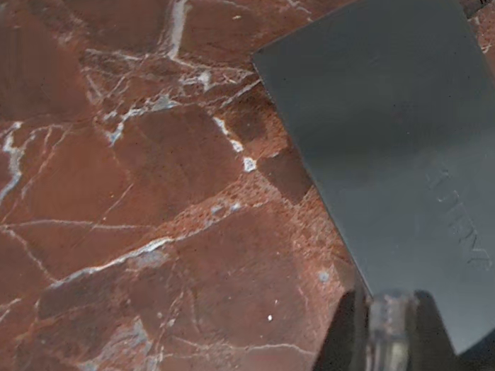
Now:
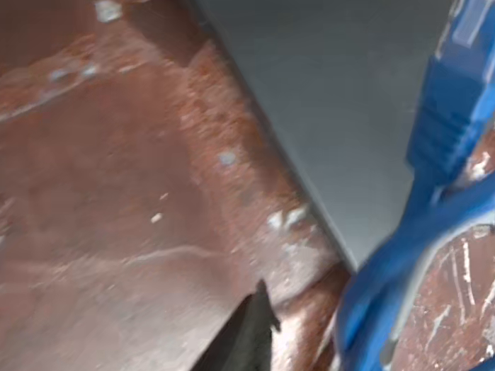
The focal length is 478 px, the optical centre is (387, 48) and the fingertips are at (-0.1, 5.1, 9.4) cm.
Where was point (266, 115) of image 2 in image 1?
[348, 250]
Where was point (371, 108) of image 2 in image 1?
[435, 248]
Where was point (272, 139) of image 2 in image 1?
[355, 267]
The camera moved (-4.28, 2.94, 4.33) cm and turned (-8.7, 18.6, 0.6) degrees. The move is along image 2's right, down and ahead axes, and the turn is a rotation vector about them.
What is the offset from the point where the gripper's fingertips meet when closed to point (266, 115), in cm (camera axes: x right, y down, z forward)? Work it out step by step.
Same point in image 1: (348, 250)
Lens distortion: small
Without the rotation = (348, 250) rotated by (8.7, -18.6, -0.6) degrees = (190, 182)
Disparity in x = 190 - 266 = -76 px
Pixels from centre = 190 - 387 = -197 px
Depth = (focal length * move right - pixels from centre * move ahead) / disparity = (478 * (-4.28) - (-197) * 4.33) / (-76) = (-2045.84 - (-853.01)) / (-76) = -1192.83 / (-76) = 15.7 cm
Right of the camera = (x - centre x) * depth / focal length = (266 - 387) * 15.7 / 478 = -4.0 cm
Down from the camera = (y - centre y) * depth / focal length = (115 - 48) * 15.7 / 478 = 2.2 cm
From the fingertips = (right, down, depth) - fingertips = (-4.0, 2.2, 15.7) - (-0.1, 5.1, 9.4) = (-3.9, -2.9, 6.3) cm
If I closed now, would that point be between the fingertips? no
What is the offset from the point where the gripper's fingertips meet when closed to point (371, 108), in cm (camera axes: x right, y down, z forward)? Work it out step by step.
Same point in image 1: (435, 248)
Lens distortion: small
Without the rotation = (435, 248) rotated by (8.7, -18.6, -0.6) degrees = (281, 170)
Disparity in x = 281 - 371 = -90 px
Pixels from centre = 281 - 387 = -106 px
Depth = (focal length * move right - pixels from centre * move ahead) / disparity = (478 * (-4.28) - (-106) * 4.33) / (-90) = (-2045.84 - (-458.98)) / (-90) = -1586.86 / (-90) = 17.6 cm
Right of the camera = (x - centre x) * depth / focal length = (371 - 387) * 17.6 / 478 = -0.6 cm
Down from the camera = (y - centre y) * depth / focal length = (108 - 48) * 17.6 / 478 = 2.2 cm
From the fingertips = (right, down, depth) - fingertips = (-0.6, 2.2, 17.6) - (-0.1, 5.1, 9.4) = (-0.5, -2.9, 8.2) cm
If I closed now, would that point be between the fingertips? no
